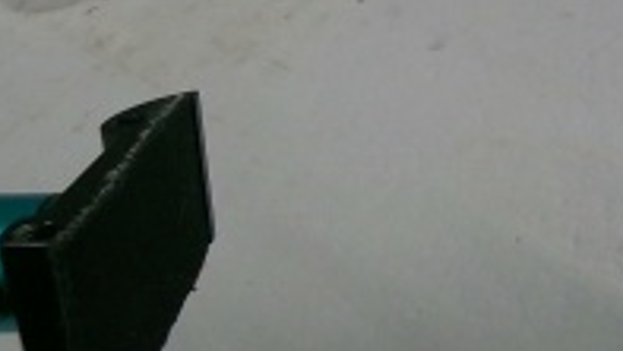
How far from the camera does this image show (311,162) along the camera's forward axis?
159 mm

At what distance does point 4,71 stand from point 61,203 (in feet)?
0.490

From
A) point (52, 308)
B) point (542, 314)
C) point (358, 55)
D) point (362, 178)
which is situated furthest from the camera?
point (358, 55)

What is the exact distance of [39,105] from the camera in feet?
0.634

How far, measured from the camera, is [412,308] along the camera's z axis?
0.431 ft

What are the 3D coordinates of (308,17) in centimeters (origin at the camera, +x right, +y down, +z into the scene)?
(-0.1, -4.5, 19.3)

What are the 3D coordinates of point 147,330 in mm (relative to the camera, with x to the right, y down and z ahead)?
(-18, 18, 84)

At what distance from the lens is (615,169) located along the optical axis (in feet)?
0.458

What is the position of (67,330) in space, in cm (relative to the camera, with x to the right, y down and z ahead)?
(-2.2, 1.4, 6.9)

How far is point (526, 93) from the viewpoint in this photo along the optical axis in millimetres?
158

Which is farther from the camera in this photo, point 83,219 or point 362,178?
point 362,178

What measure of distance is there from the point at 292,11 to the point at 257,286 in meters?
0.088

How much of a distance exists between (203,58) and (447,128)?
73mm

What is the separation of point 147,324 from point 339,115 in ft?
0.302

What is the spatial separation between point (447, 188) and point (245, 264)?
0.045 metres

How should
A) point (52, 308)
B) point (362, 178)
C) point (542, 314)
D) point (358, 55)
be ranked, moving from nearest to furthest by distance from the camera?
point (52, 308) → point (542, 314) → point (362, 178) → point (358, 55)

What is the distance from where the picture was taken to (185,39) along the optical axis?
198 mm

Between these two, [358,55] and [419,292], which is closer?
[419,292]

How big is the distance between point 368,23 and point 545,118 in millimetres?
59

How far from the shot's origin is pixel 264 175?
160 millimetres

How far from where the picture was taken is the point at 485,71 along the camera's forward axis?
165 millimetres

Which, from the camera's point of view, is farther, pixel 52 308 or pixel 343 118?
pixel 343 118

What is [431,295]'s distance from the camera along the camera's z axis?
132 millimetres
